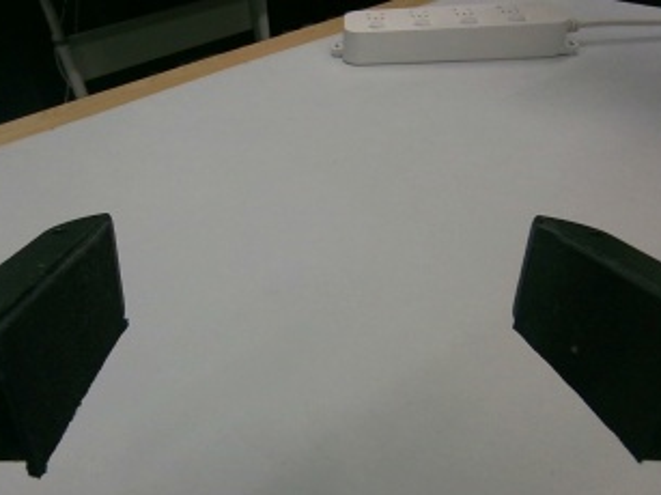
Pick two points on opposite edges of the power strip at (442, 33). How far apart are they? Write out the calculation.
Actual span ≈ 20.7 cm
Endpoints: (344, 37), (573, 28)
Span in the image = sqrt((573 - 344)^2 + (37 - 28)^2) = 229 px
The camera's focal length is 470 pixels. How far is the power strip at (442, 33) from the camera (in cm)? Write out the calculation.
Depth = focal length * actual span / span in the image = 470 * 20.7 / 229 = 42.5 cm
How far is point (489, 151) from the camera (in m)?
0.329
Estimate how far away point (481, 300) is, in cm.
23.1
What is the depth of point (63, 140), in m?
0.405
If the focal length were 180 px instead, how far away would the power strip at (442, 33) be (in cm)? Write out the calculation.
Depth = focal length * actual span / span in the image = 180 * 20.7 / 229 = 16.3 cm
